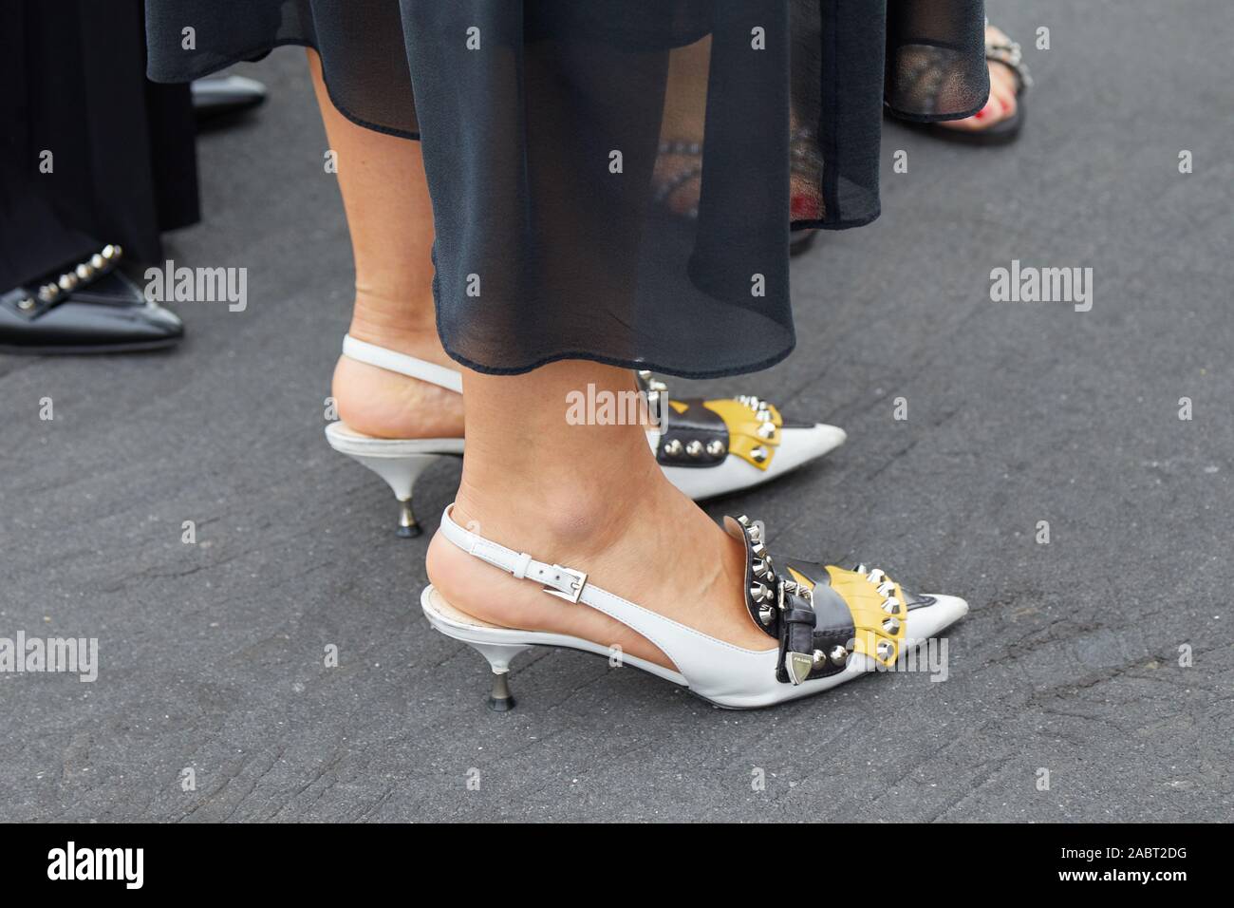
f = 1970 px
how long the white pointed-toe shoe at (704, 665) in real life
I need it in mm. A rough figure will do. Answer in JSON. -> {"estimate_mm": 238}
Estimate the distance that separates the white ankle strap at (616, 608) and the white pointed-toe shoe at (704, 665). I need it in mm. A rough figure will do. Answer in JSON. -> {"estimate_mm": 49}
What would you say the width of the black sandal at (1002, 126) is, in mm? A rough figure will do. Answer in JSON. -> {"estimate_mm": 77}
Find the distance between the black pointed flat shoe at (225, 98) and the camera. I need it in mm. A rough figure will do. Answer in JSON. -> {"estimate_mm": 1488}
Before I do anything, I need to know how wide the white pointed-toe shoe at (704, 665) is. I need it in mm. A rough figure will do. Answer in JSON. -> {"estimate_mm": 83}
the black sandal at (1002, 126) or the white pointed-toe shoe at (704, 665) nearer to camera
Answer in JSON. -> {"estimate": "white pointed-toe shoe"}
